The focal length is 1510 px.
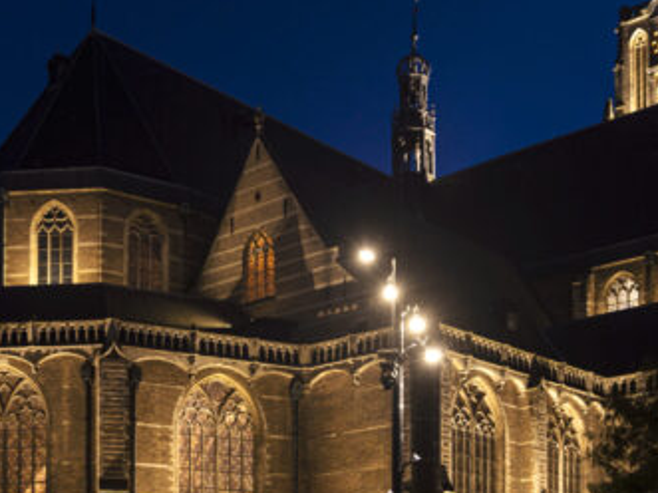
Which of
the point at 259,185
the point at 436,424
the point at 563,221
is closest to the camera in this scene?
the point at 436,424

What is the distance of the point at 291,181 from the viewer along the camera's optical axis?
49.8 meters

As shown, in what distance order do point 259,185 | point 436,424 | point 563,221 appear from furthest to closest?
point 563,221, point 259,185, point 436,424

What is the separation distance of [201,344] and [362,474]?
6.06 meters

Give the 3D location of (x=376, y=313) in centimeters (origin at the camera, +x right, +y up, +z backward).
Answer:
(143, -200, -4553)

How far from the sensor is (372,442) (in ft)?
145

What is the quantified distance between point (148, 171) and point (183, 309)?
24.1 feet

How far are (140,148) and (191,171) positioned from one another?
2272 millimetres

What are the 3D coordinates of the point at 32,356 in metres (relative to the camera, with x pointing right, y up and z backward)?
(-8.52, -3.17, -43.12)

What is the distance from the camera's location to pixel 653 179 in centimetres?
5950

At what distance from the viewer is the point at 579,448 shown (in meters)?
50.5

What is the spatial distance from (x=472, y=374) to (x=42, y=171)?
16.6m

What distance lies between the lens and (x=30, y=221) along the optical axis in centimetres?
5175

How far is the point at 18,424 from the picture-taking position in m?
43.1

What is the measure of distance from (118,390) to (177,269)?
11568mm

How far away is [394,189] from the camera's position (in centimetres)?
5641

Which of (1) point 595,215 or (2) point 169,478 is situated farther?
(1) point 595,215

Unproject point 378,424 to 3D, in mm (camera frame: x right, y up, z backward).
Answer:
(1448, -5200, -44169)

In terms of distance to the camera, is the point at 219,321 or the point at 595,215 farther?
the point at 595,215

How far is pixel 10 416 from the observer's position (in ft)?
142

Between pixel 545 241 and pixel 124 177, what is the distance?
1782 cm

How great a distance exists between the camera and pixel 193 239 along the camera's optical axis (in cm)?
5409
